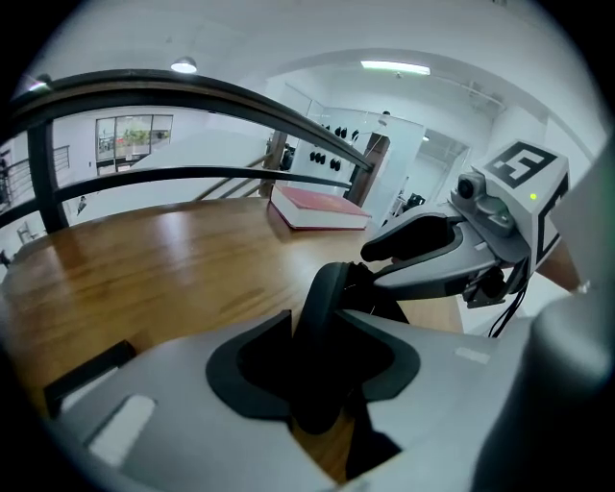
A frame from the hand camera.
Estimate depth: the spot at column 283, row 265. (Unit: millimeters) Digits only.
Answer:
207
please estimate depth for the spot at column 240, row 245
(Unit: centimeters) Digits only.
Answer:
21.1
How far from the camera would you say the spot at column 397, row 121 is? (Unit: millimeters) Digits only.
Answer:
2168
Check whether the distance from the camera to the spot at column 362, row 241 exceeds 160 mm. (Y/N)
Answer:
Y
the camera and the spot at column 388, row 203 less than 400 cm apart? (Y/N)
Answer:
Y
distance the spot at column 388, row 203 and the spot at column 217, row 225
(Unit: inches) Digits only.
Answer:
127.1
